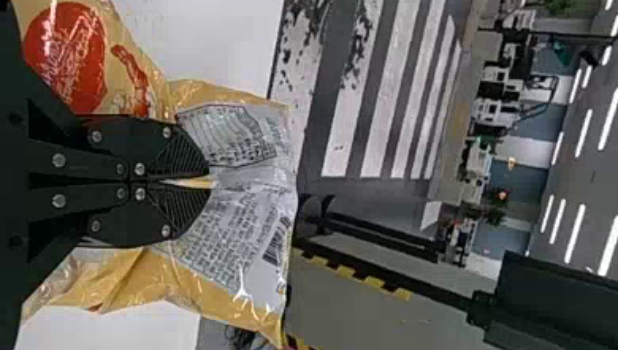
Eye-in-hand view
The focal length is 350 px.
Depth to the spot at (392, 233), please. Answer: Estimated at 2.42 meters.
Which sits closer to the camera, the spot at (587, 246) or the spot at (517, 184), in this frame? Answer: It looks like the spot at (587, 246) is nearer.
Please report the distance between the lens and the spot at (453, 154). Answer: The depth is 6.77 meters.
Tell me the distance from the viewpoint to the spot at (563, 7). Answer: Estimated at 11.53 meters.
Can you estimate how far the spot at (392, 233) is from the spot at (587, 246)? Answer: Approximately 5.52 meters.
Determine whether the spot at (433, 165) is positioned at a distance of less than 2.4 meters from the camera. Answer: No.
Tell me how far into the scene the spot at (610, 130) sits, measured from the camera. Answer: About 6.29 meters.
